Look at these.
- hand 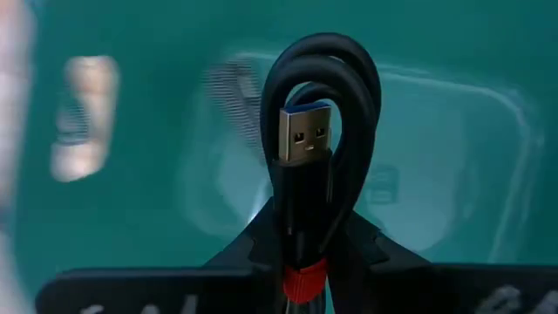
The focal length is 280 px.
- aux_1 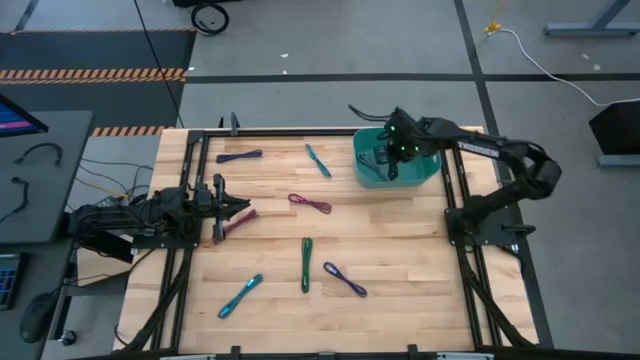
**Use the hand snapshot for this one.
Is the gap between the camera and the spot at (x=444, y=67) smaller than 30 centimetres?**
Yes.

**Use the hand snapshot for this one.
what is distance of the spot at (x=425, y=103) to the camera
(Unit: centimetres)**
Approx. 19.3 centimetres.

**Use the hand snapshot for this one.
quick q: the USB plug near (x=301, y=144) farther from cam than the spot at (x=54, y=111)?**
No.

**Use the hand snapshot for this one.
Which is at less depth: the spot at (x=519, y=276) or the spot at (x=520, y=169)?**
The spot at (x=519, y=276).

